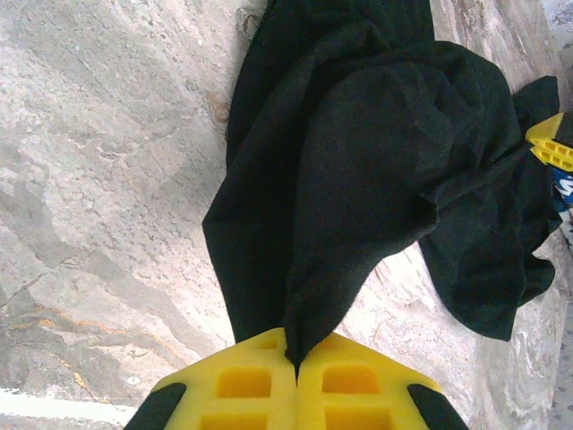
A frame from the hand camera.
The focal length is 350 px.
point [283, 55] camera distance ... 9 inches
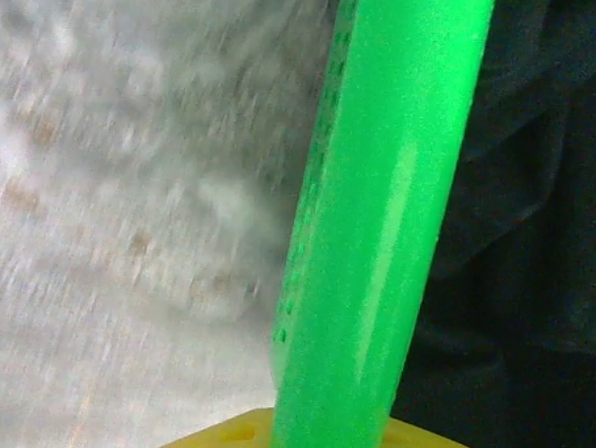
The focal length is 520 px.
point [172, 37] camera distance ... 6 inches
